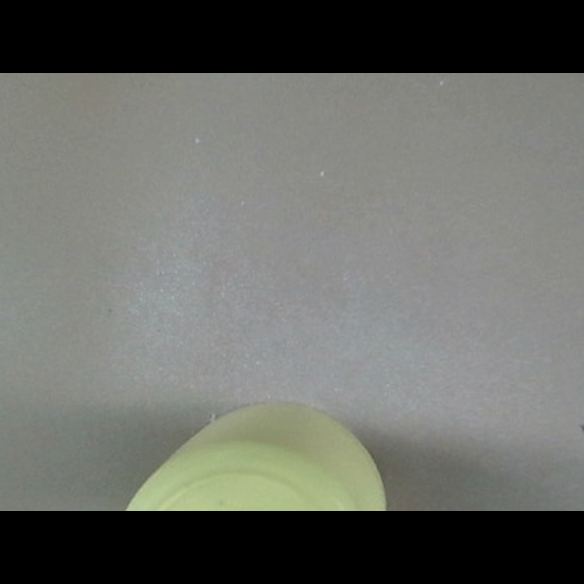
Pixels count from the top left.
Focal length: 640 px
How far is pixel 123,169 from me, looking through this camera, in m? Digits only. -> 0.236
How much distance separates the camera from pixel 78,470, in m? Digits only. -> 0.218
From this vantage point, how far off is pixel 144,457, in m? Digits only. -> 0.217
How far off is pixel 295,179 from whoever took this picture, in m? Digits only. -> 0.231
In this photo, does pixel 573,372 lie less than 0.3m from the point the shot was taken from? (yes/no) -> yes
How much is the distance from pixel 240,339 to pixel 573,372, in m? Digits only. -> 0.114
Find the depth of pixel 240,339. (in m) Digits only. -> 0.222
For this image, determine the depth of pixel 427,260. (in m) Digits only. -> 0.221
